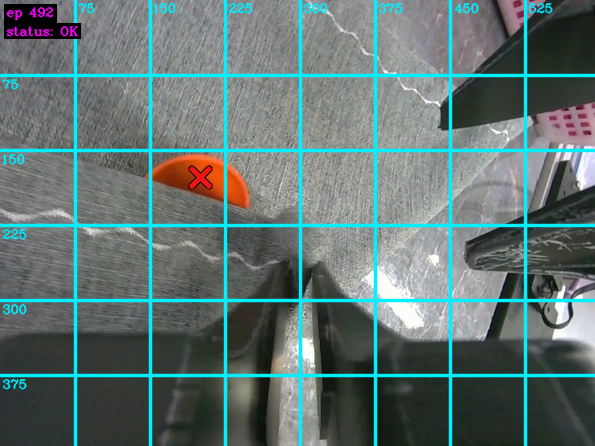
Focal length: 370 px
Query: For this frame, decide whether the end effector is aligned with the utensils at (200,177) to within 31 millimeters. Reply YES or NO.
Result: NO
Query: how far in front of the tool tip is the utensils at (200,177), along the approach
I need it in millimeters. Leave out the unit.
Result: 24
